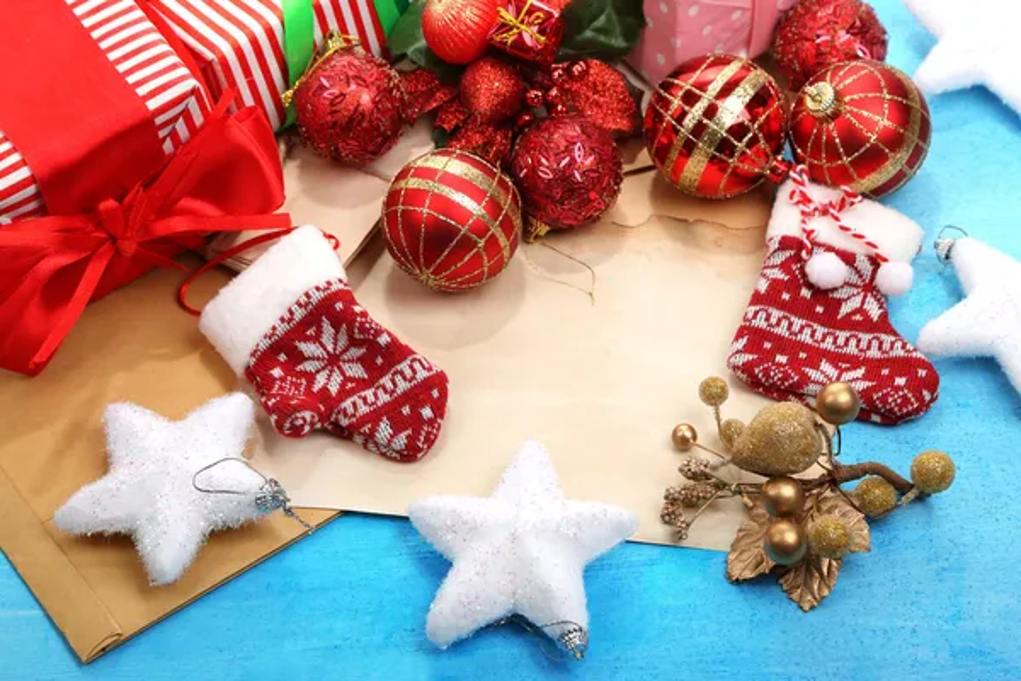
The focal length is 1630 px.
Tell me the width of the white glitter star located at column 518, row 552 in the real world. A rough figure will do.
Approximately 0.08 m
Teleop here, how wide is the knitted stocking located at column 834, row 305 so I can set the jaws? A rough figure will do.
Approximately 0.07 m
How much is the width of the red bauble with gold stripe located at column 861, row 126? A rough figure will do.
Approximately 0.06 m
